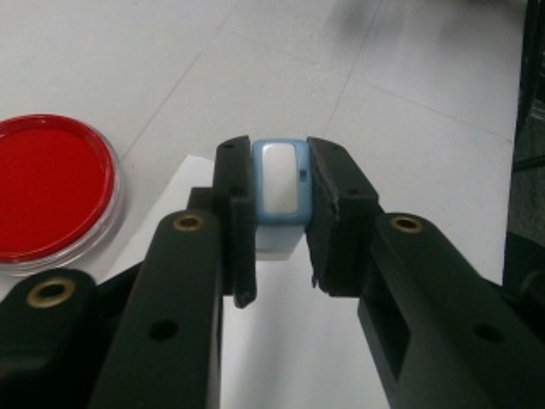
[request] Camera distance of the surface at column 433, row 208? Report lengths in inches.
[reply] ~7.9 in
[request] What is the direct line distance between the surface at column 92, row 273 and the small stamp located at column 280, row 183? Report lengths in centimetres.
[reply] ~10.5 cm
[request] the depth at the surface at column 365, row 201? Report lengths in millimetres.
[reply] ~86 mm
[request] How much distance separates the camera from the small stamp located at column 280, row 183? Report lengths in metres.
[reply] ~0.105 m
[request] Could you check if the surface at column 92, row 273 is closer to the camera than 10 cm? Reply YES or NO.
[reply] NO
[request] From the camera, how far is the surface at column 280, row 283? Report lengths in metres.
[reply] ~0.170 m
